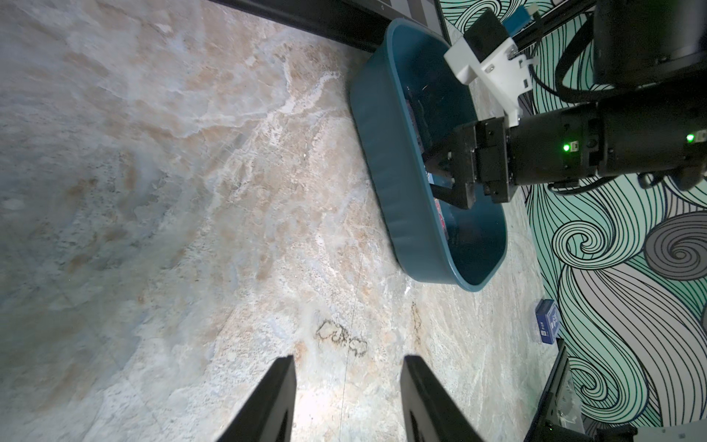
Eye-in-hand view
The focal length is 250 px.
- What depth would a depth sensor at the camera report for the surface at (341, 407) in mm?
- Approx. 193 mm
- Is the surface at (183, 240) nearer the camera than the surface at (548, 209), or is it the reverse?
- The surface at (183, 240)
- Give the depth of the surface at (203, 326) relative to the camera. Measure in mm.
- Approx. 143 mm
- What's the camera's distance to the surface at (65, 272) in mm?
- Approx. 113 mm
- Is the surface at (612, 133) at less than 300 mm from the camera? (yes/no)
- Yes
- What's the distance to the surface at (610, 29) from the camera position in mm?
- Approx. 161 mm
